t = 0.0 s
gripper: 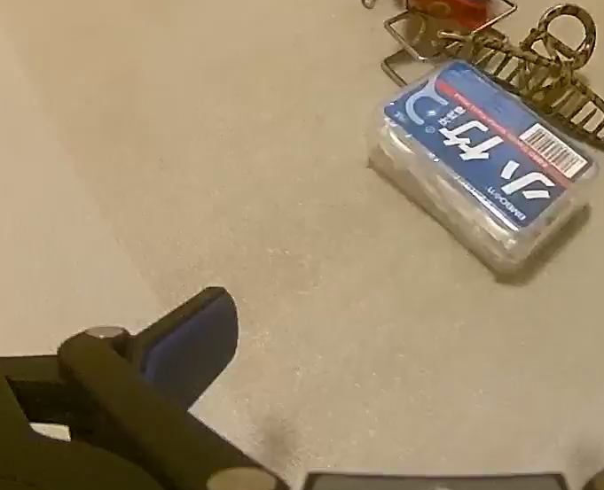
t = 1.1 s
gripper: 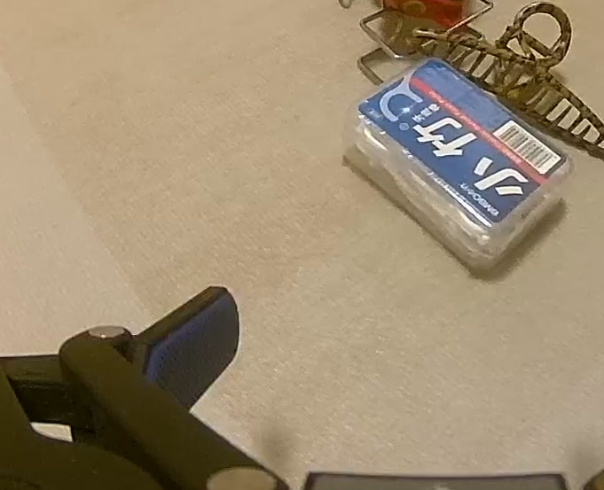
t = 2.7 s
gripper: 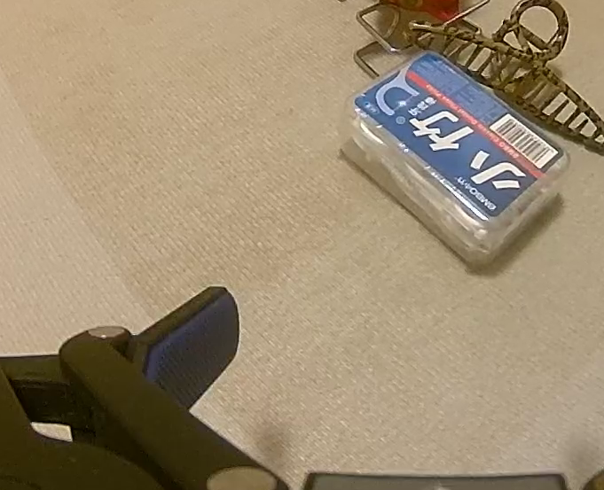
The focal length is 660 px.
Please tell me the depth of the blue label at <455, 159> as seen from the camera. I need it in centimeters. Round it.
24
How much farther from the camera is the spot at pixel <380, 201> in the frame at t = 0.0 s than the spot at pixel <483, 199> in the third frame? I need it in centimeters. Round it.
4
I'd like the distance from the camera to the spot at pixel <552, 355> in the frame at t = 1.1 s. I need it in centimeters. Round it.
24
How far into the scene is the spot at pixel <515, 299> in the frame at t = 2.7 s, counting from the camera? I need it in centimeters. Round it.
25
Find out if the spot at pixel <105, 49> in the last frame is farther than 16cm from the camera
Yes.
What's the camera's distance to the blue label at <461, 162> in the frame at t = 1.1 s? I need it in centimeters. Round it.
25
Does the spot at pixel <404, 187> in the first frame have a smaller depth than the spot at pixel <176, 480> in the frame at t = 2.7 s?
No.
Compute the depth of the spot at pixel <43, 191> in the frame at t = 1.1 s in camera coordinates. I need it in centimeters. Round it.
28
